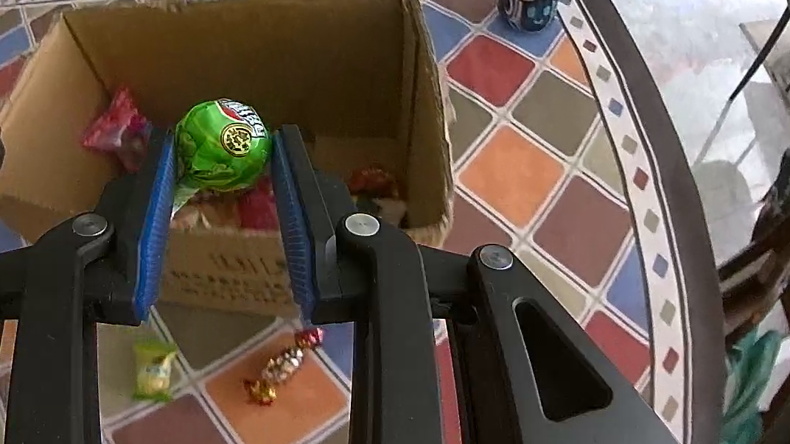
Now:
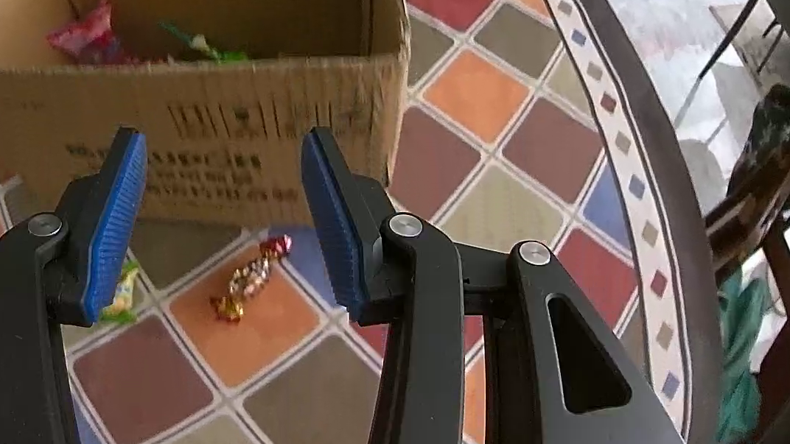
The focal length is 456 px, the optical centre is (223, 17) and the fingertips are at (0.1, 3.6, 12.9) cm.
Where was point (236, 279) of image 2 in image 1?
[270, 367]
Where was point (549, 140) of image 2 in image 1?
[579, 220]
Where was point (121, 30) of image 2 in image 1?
[154, 115]
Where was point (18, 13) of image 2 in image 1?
[50, 107]
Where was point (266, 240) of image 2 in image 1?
[300, 330]
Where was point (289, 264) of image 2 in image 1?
[322, 352]
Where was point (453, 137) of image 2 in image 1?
[486, 221]
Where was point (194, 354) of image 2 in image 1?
[228, 429]
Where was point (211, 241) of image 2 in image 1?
[246, 327]
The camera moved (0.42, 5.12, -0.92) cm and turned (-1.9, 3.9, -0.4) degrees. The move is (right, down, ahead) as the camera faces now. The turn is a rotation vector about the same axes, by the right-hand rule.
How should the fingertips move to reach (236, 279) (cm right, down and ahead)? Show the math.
Same point in image 1: (270, 367)
Lens distortion: too large to triangulate
Depth by eye ≈ 22.2 cm
Right of the camera ≈ 0.8 cm
Down from the camera ≈ 14.5 cm
Offset = (right, down, depth) − fingertips = (0.8, 14.5, 22.2) − (0.1, 3.6, 12.9) = (0.7, 10.9, 9.3) cm
Between the fingers? no
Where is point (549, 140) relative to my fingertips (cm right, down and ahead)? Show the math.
Same point in image 1: (579, 220)
Lens distortion: too large to triangulate
Depth by eye ≈ 25.0 cm
Right of the camera ≈ 22.8 cm
Down from the camera ≈ 8.6 cm
Offset = (right, down, depth) − fingertips = (22.8, 8.6, 25.0) − (0.1, 3.6, 12.9) = (22.7, 5.0, 12.1) cm
Between the fingers? no
